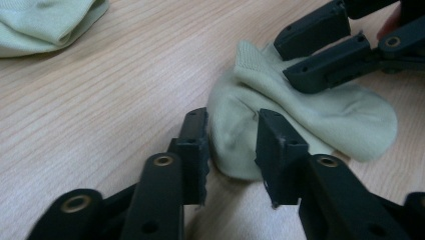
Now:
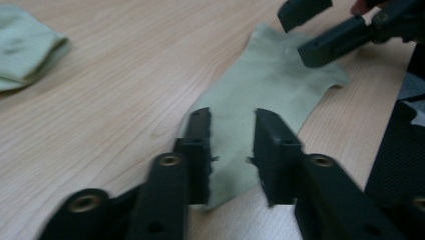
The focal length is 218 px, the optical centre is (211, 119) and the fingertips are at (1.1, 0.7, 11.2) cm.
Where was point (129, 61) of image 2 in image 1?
[176, 30]
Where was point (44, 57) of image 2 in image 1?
[83, 16]
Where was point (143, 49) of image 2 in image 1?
[192, 17]
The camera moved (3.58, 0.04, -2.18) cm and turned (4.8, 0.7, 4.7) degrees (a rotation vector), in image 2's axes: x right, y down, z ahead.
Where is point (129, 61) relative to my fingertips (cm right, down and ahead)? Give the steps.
Match in image 1: (176, 30)
Lens distortion: small
With the camera's turn undone = (176, 30) rotated by (-4.8, -0.7, -4.7) degrees = (168, 54)
Parallax in x = 168 − 129 = 39 px
Pixels from centre = 168 − 211 = -43 px
Depth = (focal length × move right − pixels from centre × move ahead) ÷ parallax = (218 × 3.58 − (-43) × (-2.18)) ÷ 39 = (780.44 − 93.74) ÷ 39 = 686.7 ÷ 39 = 17.6 cm
Right of the camera = (x − centre x) × depth ÷ focal length = (129 − 211) × 17.6 ÷ 218 = -6.6 cm
Down from the camera = (y − centre y) × depth ÷ focal length = (61 − 119) × 17.6 ÷ 218 = -4.7 cm
Offset = (right, down, depth) − fingertips = (-6.6, -4.7, 17.6) − (1.1, 0.7, 11.2) = (-7.7, -5.4, 6.4) cm
Between the fingers? no
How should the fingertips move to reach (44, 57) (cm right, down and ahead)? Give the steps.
Match in image 1: (83, 16)
Lens distortion: small
With the camera's turn undone = (83, 16) rotated by (-4.8, -0.7, -4.7) degrees = (77, 47)
Parallax in x = 77 − 44 = 33 px
Pixels from centre = 77 − 211 = -134 px
Depth = (focal length × move right − pixels from centre × move ahead) ÷ parallax = (218 × 3.58 − (-134) × (-2.18)) ÷ 33 = (780.44 − 292.12) ÷ 33 = 488.32 ÷ 33 = 14.8 cm
Right of the camera ≈ -11.5 cm
Down from the camera ≈ -4.3 cm
Offset = (right, down, depth) − fingertips = (-11.5, -4.3, 14.8) − (1.1, 0.7, 11.2) = (-12.6, -5.0, 3.6) cm
Between the fingers? no
